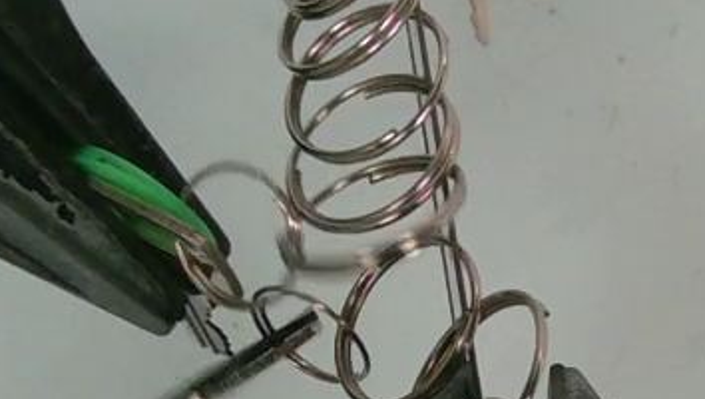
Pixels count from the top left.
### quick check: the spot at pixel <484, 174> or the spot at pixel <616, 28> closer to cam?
spot at pixel <484, 174>

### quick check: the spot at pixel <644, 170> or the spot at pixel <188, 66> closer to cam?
spot at pixel <188, 66>

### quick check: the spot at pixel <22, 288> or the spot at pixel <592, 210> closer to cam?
spot at pixel <22, 288>

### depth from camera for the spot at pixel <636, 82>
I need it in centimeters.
45.7

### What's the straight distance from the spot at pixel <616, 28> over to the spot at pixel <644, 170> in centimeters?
8.3

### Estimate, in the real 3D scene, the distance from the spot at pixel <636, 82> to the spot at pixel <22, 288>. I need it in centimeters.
31.5

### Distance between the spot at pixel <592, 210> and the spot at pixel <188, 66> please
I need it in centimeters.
19.8

